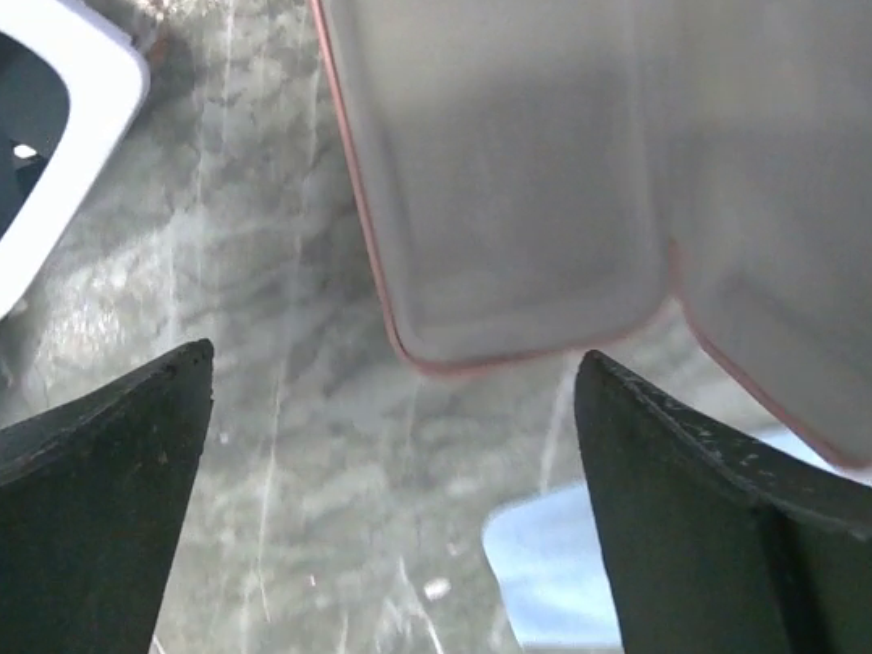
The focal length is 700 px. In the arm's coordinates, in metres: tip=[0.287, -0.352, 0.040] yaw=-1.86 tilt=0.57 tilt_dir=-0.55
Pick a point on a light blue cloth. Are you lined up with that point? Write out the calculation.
Light blue cloth: at (544, 554)
Spot straight below the gripper: (378, 311)
Offset right in the image ≈ 0.050 m
Offset up in the image ≈ -0.083 m
Image right, in the arm's axes = (cos(yaw), sin(yaw)) = (cos(-1.86), sin(-1.86)) = (-0.285, -0.958)
Image up, in the arm's axes = (-sin(yaw), cos(yaw)) = (0.958, -0.285)
Move = offset right × image right + offset up × image up = 0.050 × (-0.285, -0.958) + (-0.083) × (0.958, -0.285) = (-0.094, -0.024) m
Goal = tip + move = (0.287, -0.352) + (-0.094, -0.024) = (0.193, -0.376) m
Distance to move = √((-0.094)² + (-0.024)²) = 0.097 m
Lined up (within 0.02 m)? 0.097 ≥ 0.02, so no
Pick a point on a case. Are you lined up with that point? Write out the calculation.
Case: at (686, 81)
Spot straight below the gripper: (378, 311)
Offset right in the image ≈ 0.072 m
Offset up in the image ≈ 0.056 m
Image right, in the arm's axes = (cos(yaw), sin(yaw)) = (cos(-1.86), sin(-1.86)) = (-0.285, -0.958)
Image up, in the arm's axes = (-sin(yaw), cos(yaw)) = (0.958, -0.285)
Move = offset right × image right + offset up × image up = 0.072 × (-0.285, -0.958) + 0.056 × (0.958, -0.285) = (0.033, -0.085) m
Goal = tip + move = (0.287, -0.352) + (0.033, -0.085) = (0.320, -0.437) m
Distance to move = √(0.033² + (-0.085)²) = 0.091 m
Lined up (within 0.02 m)? 0.091 ≥ 0.02, so no
